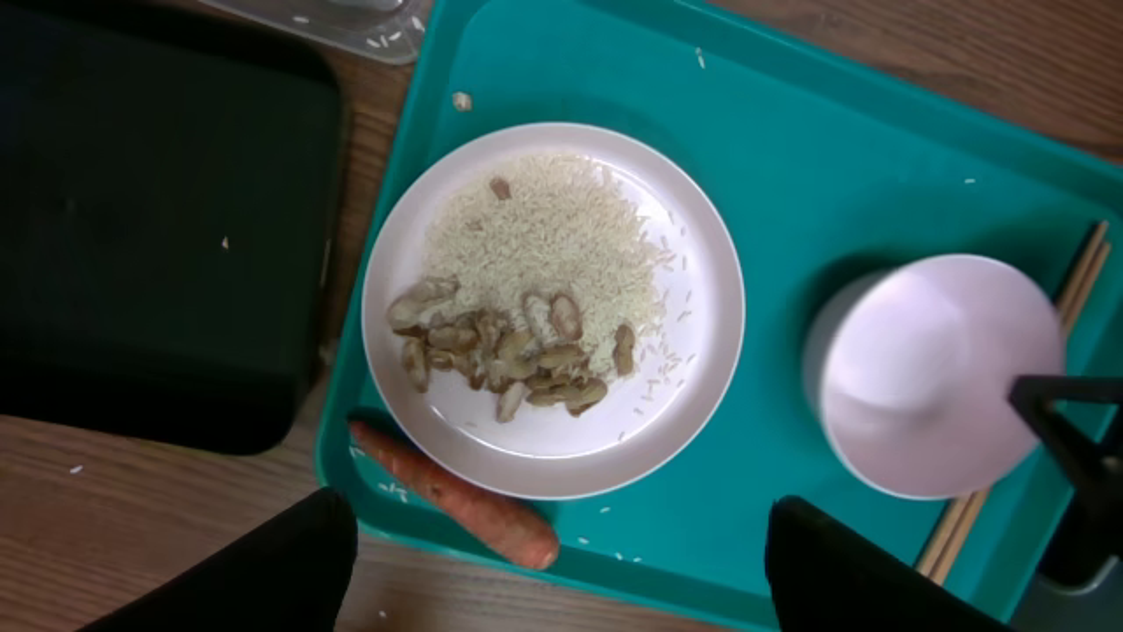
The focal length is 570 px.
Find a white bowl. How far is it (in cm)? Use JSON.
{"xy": [937, 327], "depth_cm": 30.0}
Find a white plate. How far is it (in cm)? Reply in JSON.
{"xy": [551, 455], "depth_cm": 30.9}
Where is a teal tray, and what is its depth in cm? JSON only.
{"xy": [864, 176], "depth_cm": 29.6}
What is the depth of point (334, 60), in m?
0.268
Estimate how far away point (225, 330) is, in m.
0.287
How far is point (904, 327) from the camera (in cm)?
30.2
